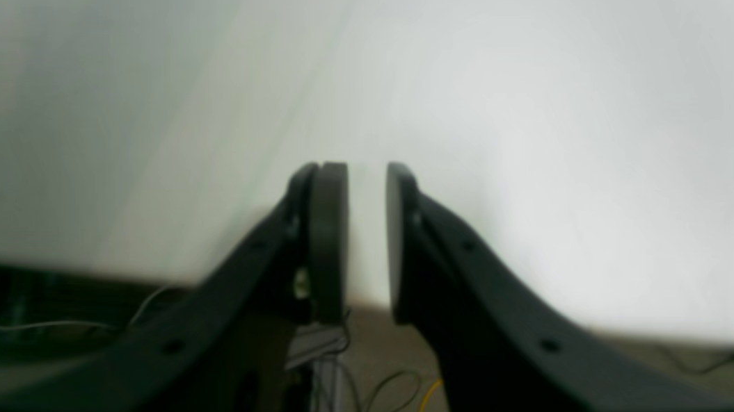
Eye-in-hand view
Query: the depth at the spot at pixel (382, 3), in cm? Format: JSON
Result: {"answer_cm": 17.7}
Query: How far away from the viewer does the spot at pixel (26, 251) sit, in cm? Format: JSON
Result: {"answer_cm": 17.3}
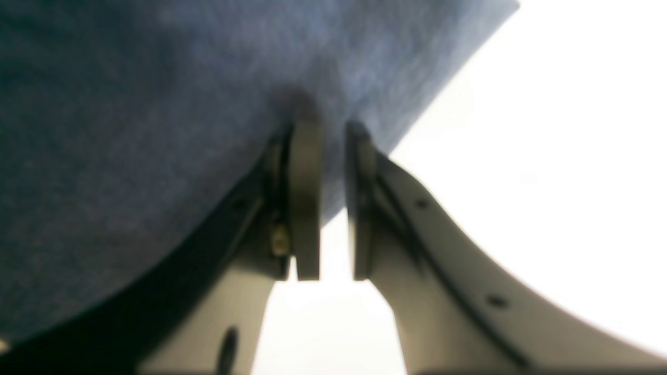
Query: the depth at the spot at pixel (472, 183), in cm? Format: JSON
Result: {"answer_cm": 17.5}
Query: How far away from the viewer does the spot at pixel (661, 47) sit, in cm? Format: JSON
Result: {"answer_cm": 17.1}
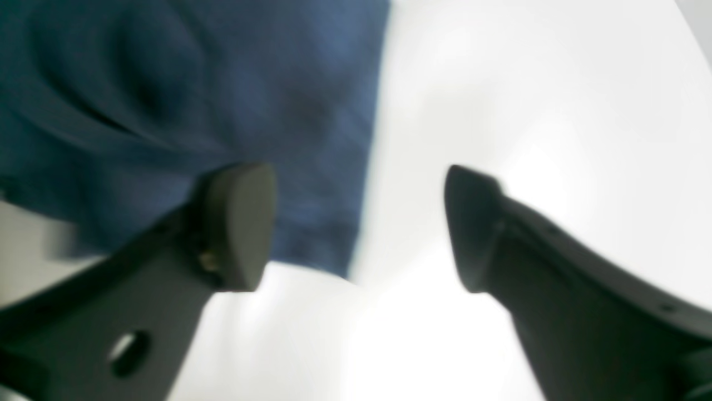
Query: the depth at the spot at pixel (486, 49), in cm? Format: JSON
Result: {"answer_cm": 26.6}
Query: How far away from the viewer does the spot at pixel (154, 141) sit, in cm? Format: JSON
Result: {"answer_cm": 20.2}
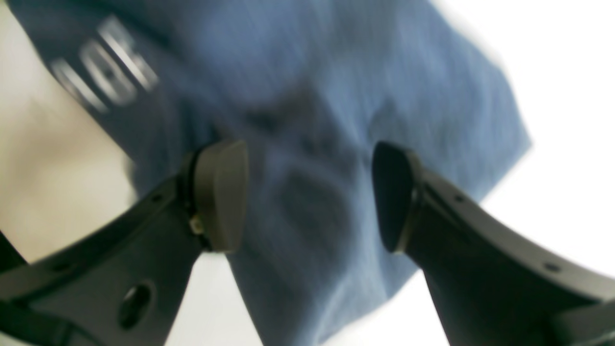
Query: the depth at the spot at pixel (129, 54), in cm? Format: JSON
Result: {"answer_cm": 18.6}
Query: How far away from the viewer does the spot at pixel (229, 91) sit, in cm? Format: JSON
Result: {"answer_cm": 15.7}
